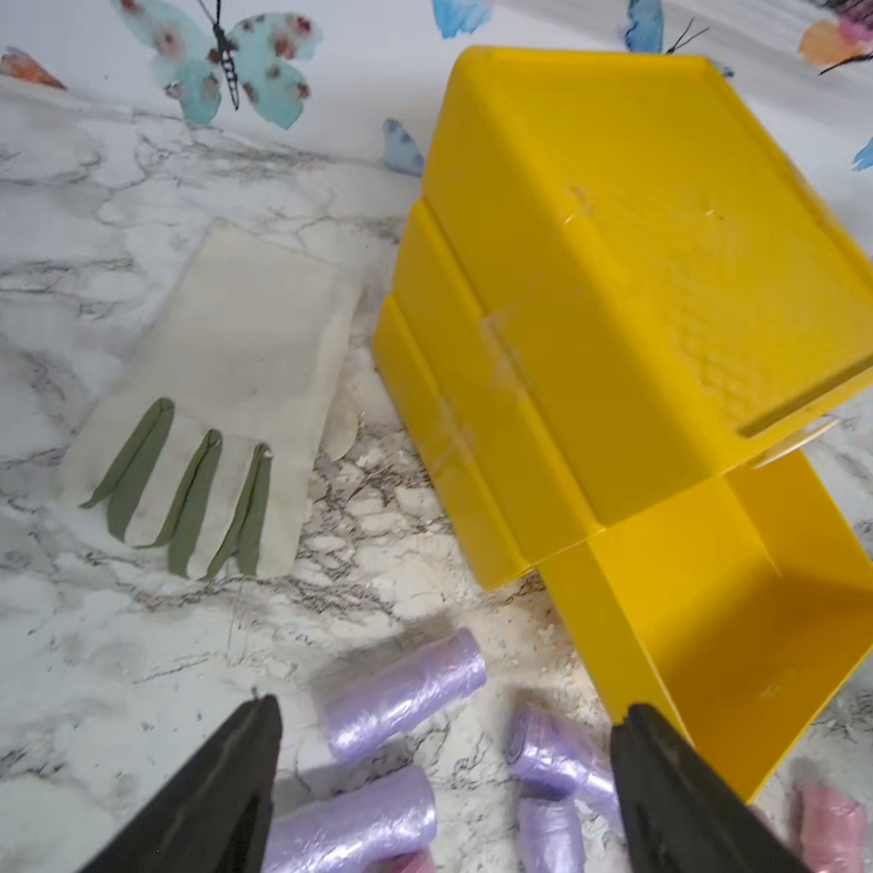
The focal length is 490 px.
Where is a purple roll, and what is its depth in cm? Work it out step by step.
Position in the image: (388, 701)
Endpoints: (326, 737), (479, 651)
Apparent span = √((479 - 326)² + (737 - 651)²) = 176 px
True span ≈ 10.0 cm
Distance = focal length × true span / apparent span = 490 × 10.0 / 176 = 27.8 cm
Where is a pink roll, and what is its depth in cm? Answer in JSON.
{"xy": [835, 816], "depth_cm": 34.7}
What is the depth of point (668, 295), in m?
0.197
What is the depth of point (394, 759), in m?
0.301
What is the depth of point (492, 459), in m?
0.277
